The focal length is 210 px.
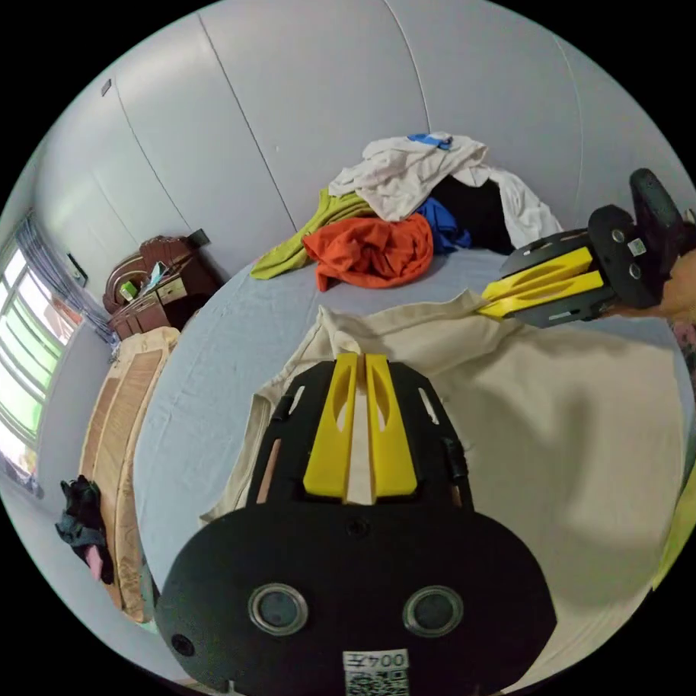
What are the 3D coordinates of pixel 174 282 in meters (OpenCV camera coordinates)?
(-1.027, -0.401, 1.002)

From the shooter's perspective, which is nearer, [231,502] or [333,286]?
[231,502]

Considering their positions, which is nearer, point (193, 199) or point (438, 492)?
point (438, 492)

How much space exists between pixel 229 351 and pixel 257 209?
77.6cm

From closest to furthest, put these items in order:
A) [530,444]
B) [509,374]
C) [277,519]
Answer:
[277,519]
[530,444]
[509,374]

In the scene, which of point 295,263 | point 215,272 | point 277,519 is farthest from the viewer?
point 215,272

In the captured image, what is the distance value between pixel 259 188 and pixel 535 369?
1.122 m

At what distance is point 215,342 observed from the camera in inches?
19.98

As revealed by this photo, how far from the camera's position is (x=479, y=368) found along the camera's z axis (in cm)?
27.0

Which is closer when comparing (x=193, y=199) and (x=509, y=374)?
(x=509, y=374)

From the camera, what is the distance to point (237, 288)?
0.641 metres

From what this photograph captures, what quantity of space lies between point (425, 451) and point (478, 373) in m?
0.253

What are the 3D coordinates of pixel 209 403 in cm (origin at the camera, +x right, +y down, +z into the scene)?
(-29.1, 11.2, 38.9)

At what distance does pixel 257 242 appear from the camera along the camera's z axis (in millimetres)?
1009

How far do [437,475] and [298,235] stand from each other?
671mm

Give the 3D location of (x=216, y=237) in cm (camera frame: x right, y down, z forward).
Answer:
(-73.5, -62.0, 99.3)

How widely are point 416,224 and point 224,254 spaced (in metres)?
1.140

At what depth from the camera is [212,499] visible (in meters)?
0.266

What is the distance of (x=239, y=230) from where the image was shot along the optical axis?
3.115 ft

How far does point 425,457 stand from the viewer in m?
0.066

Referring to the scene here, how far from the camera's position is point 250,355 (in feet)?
1.416

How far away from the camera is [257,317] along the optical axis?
508mm

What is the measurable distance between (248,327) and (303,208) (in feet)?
2.175
